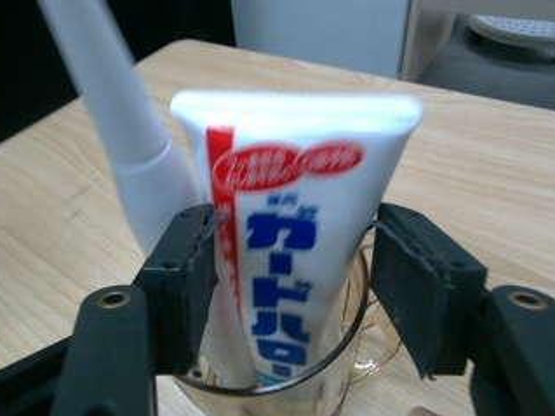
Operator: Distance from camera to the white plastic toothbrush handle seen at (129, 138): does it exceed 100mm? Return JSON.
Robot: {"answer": false}
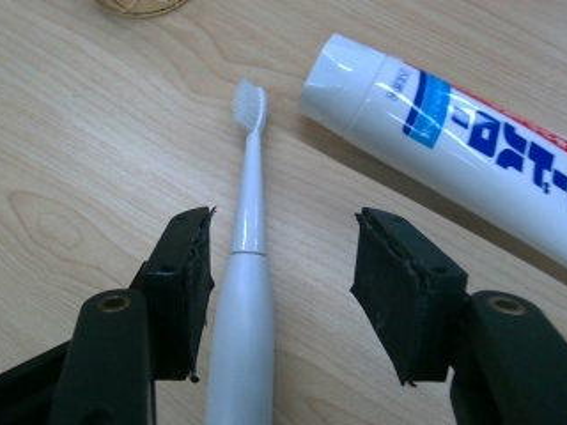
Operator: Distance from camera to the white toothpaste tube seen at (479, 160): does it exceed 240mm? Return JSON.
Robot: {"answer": false}
